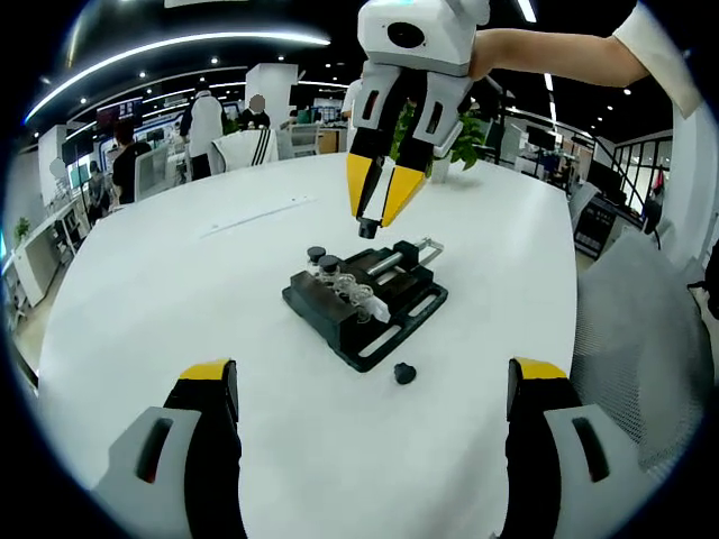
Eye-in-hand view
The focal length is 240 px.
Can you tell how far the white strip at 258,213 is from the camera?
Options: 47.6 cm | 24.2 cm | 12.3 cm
47.6 cm
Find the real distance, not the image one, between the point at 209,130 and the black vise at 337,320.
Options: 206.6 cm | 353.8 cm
206.6 cm
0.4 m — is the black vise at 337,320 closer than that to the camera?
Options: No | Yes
Yes
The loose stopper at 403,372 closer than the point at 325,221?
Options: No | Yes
Yes
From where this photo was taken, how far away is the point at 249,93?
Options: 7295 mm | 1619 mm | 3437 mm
3437 mm
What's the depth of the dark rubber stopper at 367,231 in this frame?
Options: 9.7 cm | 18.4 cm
18.4 cm
